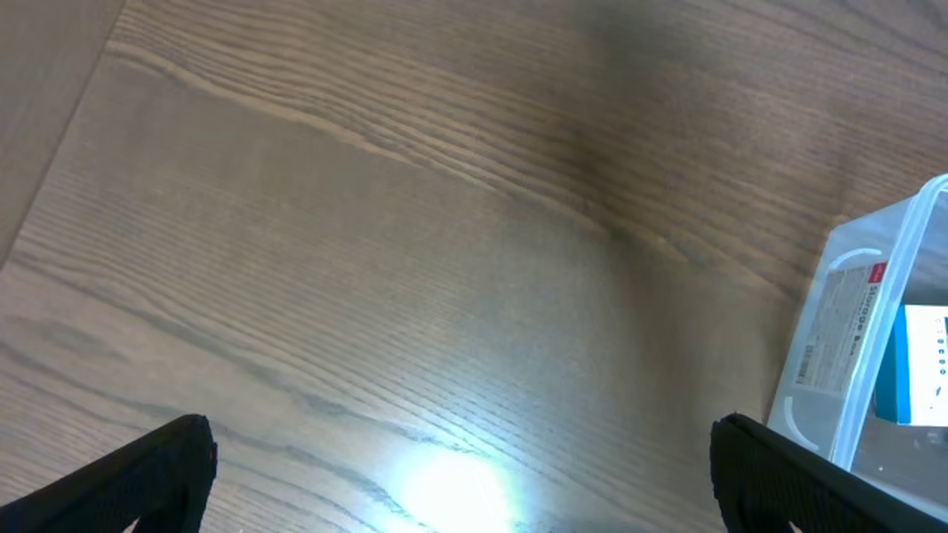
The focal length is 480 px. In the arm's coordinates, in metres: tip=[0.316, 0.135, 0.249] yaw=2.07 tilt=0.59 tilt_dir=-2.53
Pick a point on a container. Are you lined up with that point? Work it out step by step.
Container: pixel (883, 261)
Where the gripper would land: (500, 360)
Offset right in the image ≈ 0.230 m
Offset up in the image ≈ 0.064 m
Image right, in the arm's axes = (cos(yaw), sin(yaw)) = (cos(2.07), sin(2.07)) = (-0.479, 0.878)
Image up, in the arm's axes = (-sin(yaw), cos(yaw)) = (-0.878, -0.479)
Move = offset right × image right + offset up × image up = 0.230 × (-0.479, 0.878) + 0.064 × (-0.878, -0.479) = (-0.166, 0.171) m
Goal = tip + move = (0.316, 0.135) + (-0.166, 0.171) = (0.150, 0.306) m
Distance to move = √((-0.166)² + 0.171²) = 0.238 m
Lined up (within 0.02 m)? 0.238 ≥ 0.02, so no
